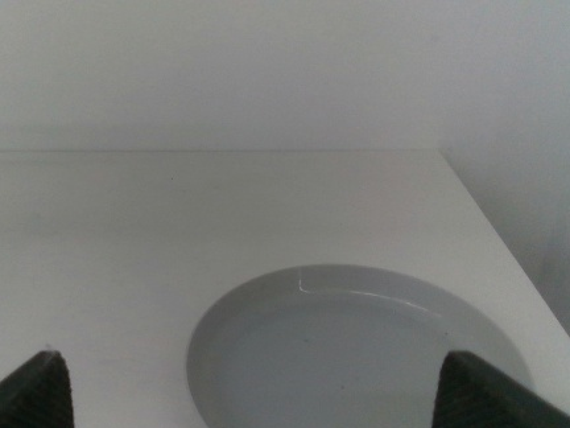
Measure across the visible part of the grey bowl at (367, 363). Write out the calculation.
Physical span ≈ 18.8 cm
Opposite edges: (186, 370), (528, 370)
Span in the image = 528 - 186 = 342 px
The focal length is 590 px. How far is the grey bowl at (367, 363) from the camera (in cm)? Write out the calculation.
Distance from the camera = focal length * physical span / span in the image = 590 * 18.8 / 342 = 32.4 cm
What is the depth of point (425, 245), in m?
0.468
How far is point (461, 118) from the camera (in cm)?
60.4
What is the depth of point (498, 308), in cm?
39.7
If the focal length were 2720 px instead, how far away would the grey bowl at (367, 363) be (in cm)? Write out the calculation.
Distance from the camera = focal length * physical span / span in the image = 2720 * 18.8 / 342 = 149.5 cm
